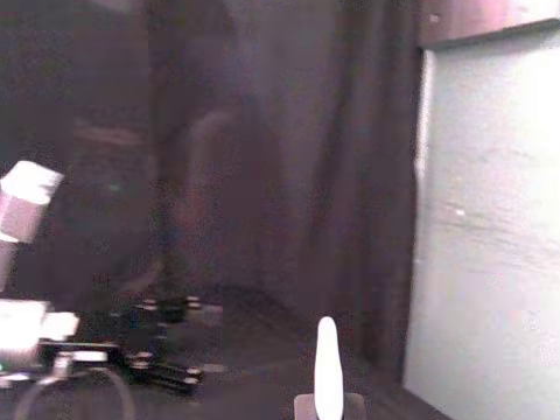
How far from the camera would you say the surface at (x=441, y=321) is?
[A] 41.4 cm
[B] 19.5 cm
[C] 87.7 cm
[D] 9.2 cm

[C] 87.7 cm

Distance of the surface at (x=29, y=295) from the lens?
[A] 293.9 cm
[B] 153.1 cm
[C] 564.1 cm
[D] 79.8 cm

[D] 79.8 cm

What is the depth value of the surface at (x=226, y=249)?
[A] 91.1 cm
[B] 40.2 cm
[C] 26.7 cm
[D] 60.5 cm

[A] 91.1 cm

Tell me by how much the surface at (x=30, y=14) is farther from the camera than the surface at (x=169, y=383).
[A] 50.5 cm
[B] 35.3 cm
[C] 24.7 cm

[B] 35.3 cm

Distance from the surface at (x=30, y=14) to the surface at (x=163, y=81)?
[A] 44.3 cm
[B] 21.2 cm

[B] 21.2 cm

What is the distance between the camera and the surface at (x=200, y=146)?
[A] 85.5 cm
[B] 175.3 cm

[A] 85.5 cm

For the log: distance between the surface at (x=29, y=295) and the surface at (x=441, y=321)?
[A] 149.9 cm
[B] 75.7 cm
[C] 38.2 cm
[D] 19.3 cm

[B] 75.7 cm

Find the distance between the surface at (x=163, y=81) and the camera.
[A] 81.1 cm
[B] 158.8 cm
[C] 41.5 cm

[A] 81.1 cm

